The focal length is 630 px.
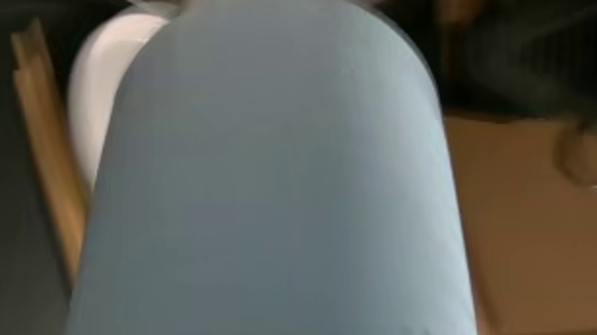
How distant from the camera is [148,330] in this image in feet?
0.25

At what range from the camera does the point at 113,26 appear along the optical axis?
0.43 meters

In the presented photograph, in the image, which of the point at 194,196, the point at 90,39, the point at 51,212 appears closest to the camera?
the point at 194,196

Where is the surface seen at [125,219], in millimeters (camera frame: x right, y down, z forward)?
(-26, 8, 92)

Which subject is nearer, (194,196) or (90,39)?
(194,196)

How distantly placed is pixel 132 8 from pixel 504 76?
1.042ft

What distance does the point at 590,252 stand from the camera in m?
0.84

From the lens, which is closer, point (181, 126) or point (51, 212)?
point (181, 126)

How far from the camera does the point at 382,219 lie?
0.297 ft

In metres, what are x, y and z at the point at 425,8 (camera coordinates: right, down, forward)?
(0.060, -0.075, 0.302)

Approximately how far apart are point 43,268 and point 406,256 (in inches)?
12.53

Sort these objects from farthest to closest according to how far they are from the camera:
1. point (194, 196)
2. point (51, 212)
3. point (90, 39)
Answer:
point (90, 39) → point (51, 212) → point (194, 196)

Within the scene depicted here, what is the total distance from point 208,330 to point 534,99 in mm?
177

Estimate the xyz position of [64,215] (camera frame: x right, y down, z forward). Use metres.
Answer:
(-0.141, 0.029, 0.373)

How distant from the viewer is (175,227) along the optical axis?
87mm

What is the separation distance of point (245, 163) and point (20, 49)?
0.34 meters

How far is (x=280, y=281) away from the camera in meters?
0.08

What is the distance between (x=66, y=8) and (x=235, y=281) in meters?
0.39

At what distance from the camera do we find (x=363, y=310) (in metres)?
0.08

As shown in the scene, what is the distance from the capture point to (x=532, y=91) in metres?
0.22

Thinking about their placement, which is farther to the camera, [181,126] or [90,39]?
[90,39]

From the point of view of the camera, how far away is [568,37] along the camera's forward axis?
0.22 metres
